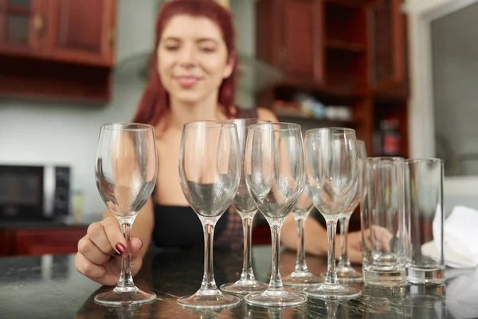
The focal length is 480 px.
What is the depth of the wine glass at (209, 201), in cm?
54.7
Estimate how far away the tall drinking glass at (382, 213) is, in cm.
69.5
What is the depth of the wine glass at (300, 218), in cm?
72.4
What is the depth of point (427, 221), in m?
0.707
